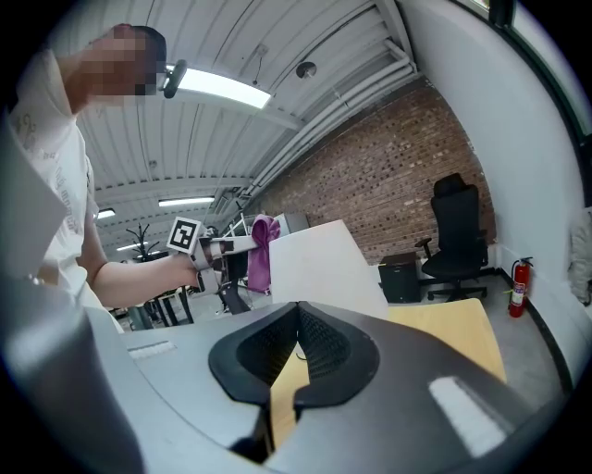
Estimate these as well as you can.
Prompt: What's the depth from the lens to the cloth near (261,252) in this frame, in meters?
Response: 0.28 meters

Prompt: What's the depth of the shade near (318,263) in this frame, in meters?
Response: 0.19 meters

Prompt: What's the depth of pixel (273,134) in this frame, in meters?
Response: 2.12 meters

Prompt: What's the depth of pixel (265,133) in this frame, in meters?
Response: 2.05 meters

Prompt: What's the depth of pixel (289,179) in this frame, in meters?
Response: 2.74 meters

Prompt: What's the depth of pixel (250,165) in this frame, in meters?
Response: 2.83 meters

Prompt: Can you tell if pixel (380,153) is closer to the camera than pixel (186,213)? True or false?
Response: True

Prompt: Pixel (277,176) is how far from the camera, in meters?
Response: 2.95 meters

